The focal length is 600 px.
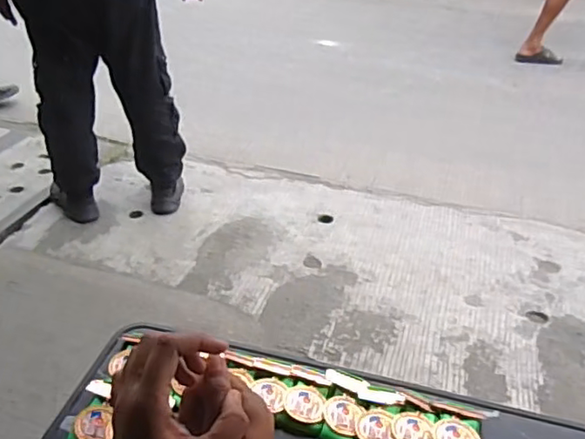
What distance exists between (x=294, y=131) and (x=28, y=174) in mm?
1169

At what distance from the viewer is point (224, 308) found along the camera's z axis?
5.603ft

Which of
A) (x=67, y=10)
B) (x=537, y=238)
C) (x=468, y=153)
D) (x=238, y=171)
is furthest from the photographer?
(x=468, y=153)

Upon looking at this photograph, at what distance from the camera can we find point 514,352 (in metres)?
1.687

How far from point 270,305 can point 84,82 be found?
0.903 meters

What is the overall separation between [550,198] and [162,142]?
1512mm

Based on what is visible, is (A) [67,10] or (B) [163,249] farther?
(B) [163,249]

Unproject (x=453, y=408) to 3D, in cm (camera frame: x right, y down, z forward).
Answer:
(13.8, 16.4, 52.4)

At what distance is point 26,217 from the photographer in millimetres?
2101

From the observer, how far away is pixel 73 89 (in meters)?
1.851

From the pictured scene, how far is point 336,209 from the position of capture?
7.396ft

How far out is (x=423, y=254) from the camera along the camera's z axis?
2066 mm

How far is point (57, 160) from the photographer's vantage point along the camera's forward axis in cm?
198.6

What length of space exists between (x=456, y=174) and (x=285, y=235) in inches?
33.99

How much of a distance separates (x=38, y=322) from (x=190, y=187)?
0.916 m

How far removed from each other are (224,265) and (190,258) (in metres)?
0.117

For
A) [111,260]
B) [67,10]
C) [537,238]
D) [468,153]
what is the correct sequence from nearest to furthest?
[67,10] < [111,260] < [537,238] < [468,153]

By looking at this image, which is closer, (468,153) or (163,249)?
(163,249)

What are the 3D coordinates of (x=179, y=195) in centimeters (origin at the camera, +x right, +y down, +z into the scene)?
(-42.0, -8.7, 219.0)

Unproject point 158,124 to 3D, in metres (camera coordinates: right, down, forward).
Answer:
(-0.450, -0.315, 1.974)

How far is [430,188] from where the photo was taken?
2.425m

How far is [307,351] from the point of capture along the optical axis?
1.624 m

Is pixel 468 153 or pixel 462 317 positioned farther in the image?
pixel 468 153
